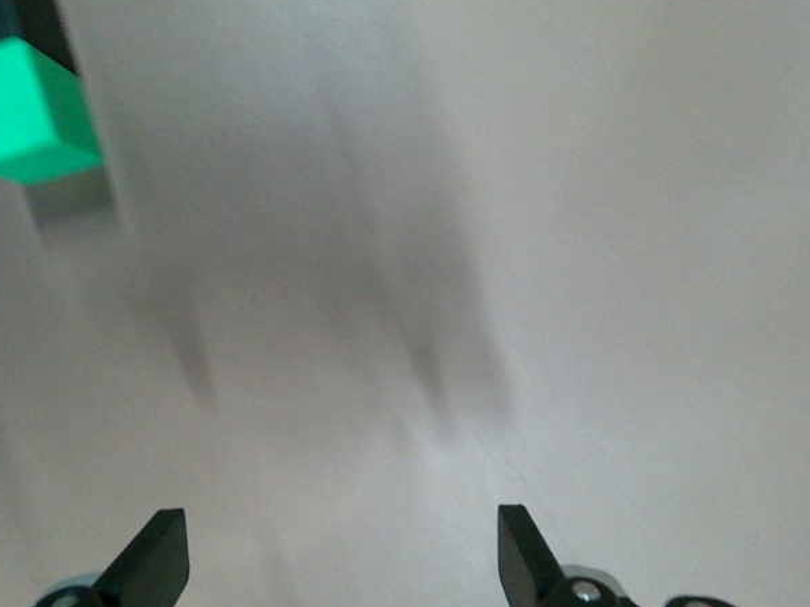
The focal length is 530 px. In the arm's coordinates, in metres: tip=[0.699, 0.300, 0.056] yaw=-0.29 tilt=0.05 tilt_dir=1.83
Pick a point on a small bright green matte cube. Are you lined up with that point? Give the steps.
Small bright green matte cube: at (12, 106)
Spot straight below the gripper: (353, 460)
Error right in the picture ~ -0.109 m
Error up in the picture ~ 0.131 m
Picture right, in the arm's axes = (cos(yaw), sin(yaw)) = (cos(-0.29), sin(-0.29)) = (0.958, -0.286)
Picture up, in the arm's axes = (-sin(yaw), cos(yaw)) = (0.286, 0.958)
Move = error right * picture right + error up * picture up = -0.109 * (0.958, -0.286) + 0.131 * (0.286, 0.958) = (-0.067, 0.157) m
Target = tip + move = (0.699, 0.300) + (-0.067, 0.157) = (0.632, 0.457) m
Length of the move = sqrt((-0.067)**2 + 0.157**2) = 0.171 m
Lined up (within 0.02 m)? 0.171 >= 0.02, so no
